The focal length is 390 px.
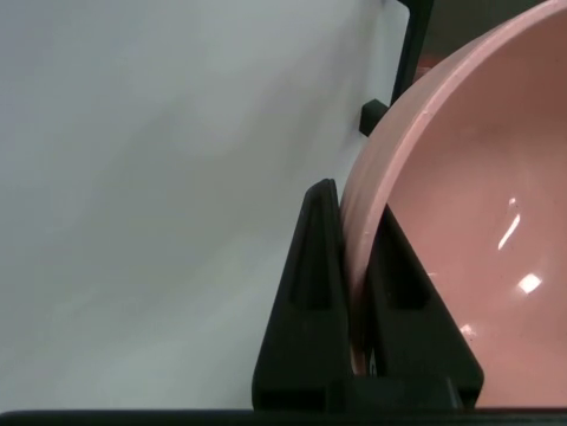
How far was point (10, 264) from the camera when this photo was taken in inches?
4.71

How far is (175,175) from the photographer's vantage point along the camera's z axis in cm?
14.2

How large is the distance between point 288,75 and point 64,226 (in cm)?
9.5

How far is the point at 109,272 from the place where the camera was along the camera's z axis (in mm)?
149

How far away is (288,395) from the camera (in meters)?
0.061

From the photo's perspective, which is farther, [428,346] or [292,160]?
[292,160]

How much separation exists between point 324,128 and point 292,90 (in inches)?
1.47

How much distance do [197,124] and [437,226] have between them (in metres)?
0.098

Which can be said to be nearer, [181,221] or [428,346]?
[428,346]

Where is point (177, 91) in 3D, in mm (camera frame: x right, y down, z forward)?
(-32, -37, 122)

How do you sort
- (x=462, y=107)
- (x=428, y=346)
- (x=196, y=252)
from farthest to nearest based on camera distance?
(x=196, y=252), (x=462, y=107), (x=428, y=346)

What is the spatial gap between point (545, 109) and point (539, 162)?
0.96 inches

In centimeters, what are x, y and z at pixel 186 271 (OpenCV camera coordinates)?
(-4.4, 2.7, 18.2)

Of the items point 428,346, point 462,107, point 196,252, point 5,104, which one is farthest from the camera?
point 196,252

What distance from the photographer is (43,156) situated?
0.350ft

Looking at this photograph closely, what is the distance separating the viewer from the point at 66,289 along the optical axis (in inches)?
5.51

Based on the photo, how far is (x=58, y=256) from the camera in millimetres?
129

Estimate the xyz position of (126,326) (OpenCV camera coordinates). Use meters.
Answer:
(-0.069, 0.050, 0.176)

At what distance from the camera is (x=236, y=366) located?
301 mm

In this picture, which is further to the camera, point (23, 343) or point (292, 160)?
point (292, 160)

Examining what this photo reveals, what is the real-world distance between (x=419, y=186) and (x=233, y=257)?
0.345ft

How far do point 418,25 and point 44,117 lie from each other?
6.07 inches

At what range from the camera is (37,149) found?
104 millimetres
